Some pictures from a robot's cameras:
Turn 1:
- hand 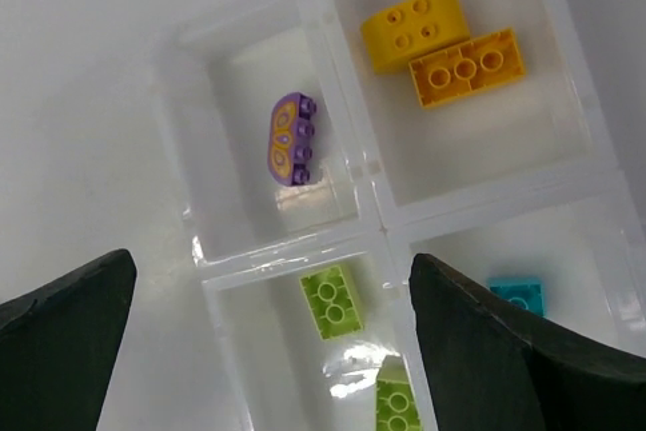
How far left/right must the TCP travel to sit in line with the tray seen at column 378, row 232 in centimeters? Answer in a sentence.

The side offset from the fingertips to the tray seen at column 378, row 232 works out to 5.4 cm right.

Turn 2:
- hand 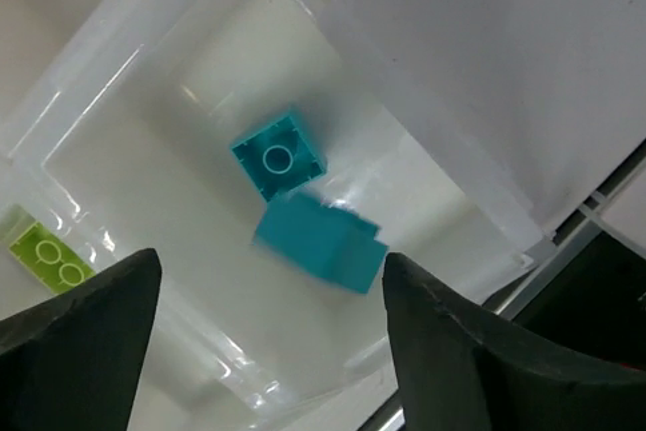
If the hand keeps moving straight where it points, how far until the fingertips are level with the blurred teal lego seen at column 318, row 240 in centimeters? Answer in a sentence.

The forward distance from the fingertips along the gripper's pointing direction to the blurred teal lego seen at column 318, row 240 is 3.8 cm.

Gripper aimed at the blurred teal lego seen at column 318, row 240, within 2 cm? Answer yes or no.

No.

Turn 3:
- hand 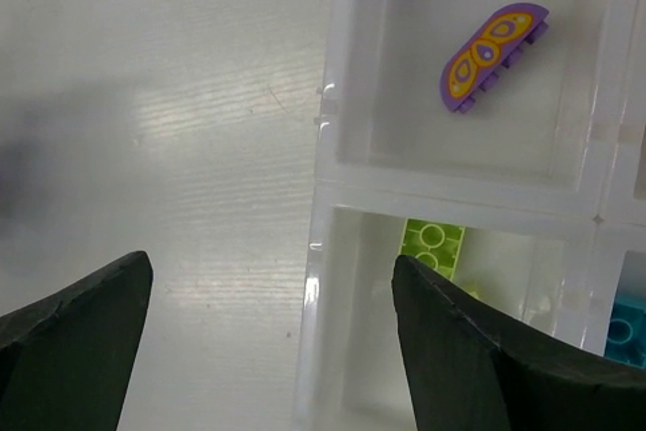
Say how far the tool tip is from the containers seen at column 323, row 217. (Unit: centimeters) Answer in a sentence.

Measured at the fingertips, my distance to the containers seen at column 323, row 217 is 9.7 cm.

